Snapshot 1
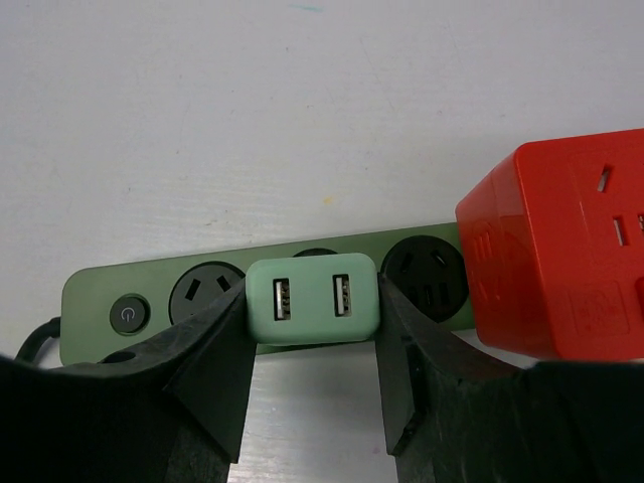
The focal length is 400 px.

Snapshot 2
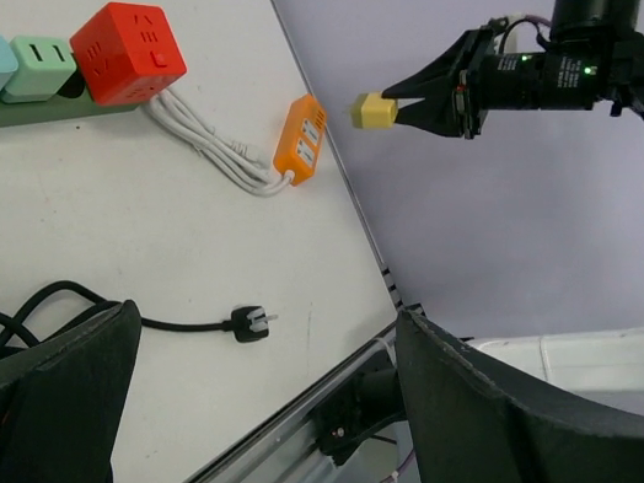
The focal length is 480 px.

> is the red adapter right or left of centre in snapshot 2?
Left.
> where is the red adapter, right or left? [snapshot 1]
Right.
